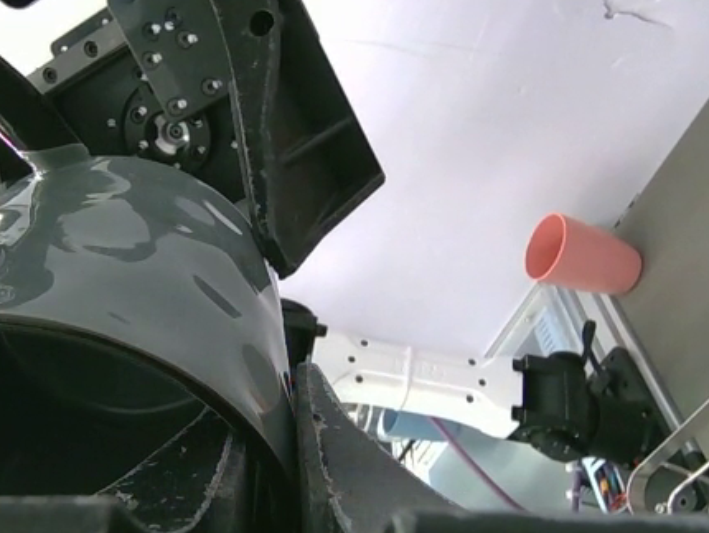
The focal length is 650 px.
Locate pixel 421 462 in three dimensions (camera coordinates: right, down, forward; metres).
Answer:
(0.115, 0.342, 1.130)

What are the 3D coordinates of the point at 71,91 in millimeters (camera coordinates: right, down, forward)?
(-109, -67, 241)

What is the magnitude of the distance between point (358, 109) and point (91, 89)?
0.570 meters

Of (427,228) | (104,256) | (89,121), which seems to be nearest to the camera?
(104,256)

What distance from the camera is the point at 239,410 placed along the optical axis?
10.1 cm

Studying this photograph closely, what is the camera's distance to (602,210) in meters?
0.873

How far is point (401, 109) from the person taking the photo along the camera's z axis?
789 mm

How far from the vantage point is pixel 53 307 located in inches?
3.54

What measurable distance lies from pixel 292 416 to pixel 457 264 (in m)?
0.820

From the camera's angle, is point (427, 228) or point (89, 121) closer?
point (89, 121)

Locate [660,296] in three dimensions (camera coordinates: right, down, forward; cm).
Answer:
(31.4, 3.1, 69.3)

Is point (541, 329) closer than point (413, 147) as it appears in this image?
No

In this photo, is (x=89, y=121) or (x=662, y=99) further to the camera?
(x=662, y=99)

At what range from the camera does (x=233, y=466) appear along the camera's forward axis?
0.277ft

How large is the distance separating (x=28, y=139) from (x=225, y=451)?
0.083 meters

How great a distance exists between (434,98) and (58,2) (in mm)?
438

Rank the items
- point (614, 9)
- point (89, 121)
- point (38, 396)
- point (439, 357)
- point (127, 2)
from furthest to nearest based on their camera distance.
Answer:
point (614, 9) → point (439, 357) → point (89, 121) → point (127, 2) → point (38, 396)

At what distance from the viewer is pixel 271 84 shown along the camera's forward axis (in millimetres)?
189

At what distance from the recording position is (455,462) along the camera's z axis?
1010 mm

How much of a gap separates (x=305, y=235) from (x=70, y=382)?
0.075 metres

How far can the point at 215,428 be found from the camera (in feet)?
0.322

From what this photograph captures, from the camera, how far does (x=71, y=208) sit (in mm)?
120

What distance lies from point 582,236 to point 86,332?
689mm
